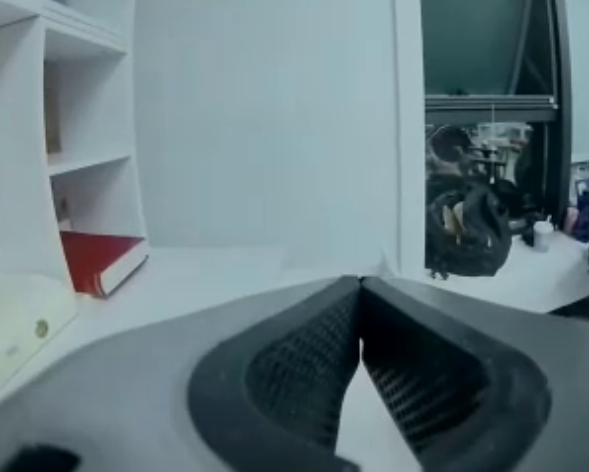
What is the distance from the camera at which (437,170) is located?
53.14 inches

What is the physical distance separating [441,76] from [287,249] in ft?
3.90

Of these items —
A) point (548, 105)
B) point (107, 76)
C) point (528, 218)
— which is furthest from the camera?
point (528, 218)

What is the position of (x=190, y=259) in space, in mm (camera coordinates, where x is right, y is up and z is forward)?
(-246, -62, 741)

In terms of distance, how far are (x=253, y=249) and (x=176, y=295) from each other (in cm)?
23.5

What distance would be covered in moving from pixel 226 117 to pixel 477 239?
1.06 meters

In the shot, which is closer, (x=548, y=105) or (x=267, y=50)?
(x=267, y=50)

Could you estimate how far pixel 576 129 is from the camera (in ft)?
3.77

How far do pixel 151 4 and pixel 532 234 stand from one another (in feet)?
6.36

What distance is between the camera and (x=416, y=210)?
1.05 metres

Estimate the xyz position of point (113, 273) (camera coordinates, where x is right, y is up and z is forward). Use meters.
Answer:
(-0.350, -0.088, 0.583)

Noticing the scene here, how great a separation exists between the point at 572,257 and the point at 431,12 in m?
1.45

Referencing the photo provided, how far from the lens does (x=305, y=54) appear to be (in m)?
0.85

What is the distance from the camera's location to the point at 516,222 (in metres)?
1.42

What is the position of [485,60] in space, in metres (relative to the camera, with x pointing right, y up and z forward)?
(1.051, 0.924, 1.223)

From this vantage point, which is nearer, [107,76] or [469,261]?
[107,76]

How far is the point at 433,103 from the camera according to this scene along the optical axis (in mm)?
1124

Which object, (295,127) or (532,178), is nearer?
(295,127)

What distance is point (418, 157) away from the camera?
3.174ft

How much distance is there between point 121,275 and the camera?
609mm

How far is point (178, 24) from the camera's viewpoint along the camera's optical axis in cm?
83.2

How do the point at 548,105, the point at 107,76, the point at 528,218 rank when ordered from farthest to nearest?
the point at 528,218
the point at 548,105
the point at 107,76

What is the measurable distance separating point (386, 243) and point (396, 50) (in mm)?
713
